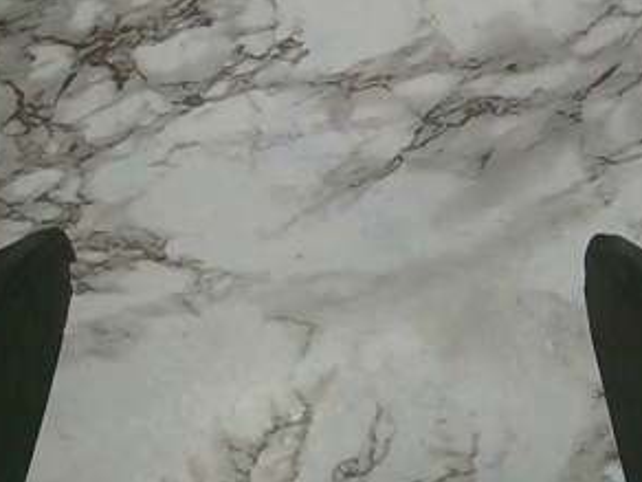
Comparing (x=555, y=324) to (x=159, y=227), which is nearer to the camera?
(x=555, y=324)

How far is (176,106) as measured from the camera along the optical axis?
329mm

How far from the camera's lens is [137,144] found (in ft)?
1.078

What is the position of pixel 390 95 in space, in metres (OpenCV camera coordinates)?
(0.025, -0.053, 0.313)

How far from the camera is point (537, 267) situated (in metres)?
0.289

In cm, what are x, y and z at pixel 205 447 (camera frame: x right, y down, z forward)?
(-3.8, 6.8, 29.8)

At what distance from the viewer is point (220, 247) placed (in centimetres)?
31.3

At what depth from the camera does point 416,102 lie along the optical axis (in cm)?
31.0

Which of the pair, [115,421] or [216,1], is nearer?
[115,421]

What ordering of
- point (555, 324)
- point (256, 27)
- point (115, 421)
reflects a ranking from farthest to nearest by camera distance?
point (256, 27), point (115, 421), point (555, 324)

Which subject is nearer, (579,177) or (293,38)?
(579,177)

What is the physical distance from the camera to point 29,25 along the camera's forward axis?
350mm

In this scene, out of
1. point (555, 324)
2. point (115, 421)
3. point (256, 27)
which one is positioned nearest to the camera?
point (555, 324)

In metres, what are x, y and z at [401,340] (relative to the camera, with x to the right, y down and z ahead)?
(0.027, 0.033, 0.293)

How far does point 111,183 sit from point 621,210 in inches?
7.27

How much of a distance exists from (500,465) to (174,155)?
0.158 meters

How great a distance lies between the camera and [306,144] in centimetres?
31.5

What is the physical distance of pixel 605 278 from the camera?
13.7cm

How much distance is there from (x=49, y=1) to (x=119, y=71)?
0.048 m

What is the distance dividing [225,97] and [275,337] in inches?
3.64

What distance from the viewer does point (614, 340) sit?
13.3 cm

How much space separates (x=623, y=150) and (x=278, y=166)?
12.2cm

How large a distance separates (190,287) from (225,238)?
21mm
